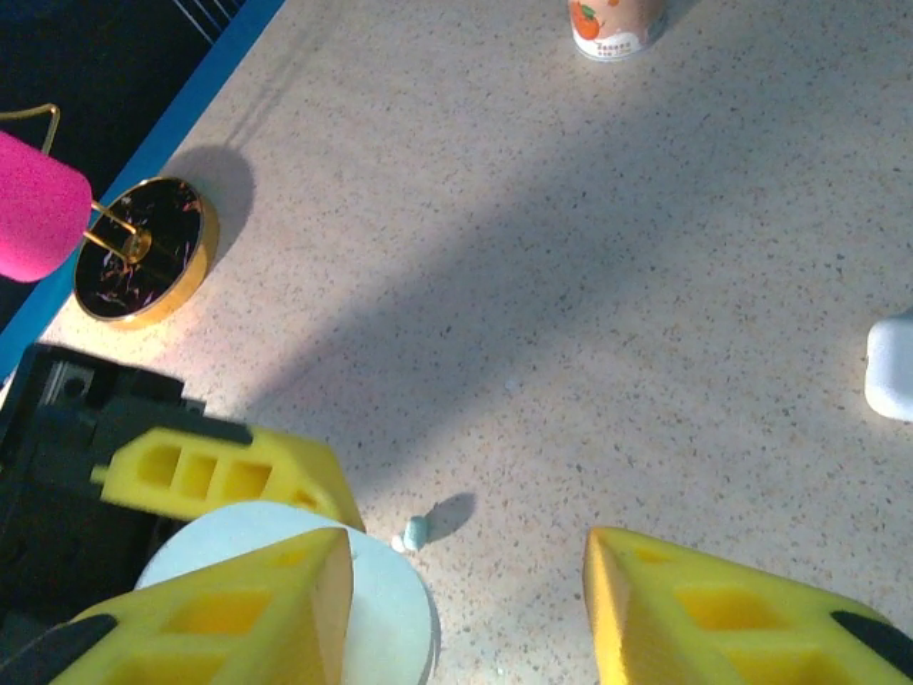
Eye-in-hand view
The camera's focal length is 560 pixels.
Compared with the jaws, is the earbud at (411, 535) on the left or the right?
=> Left
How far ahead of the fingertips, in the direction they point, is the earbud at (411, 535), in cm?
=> 19.6 centimetres
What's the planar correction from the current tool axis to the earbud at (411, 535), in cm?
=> Left 3.2 centimetres; down 19.1 centimetres
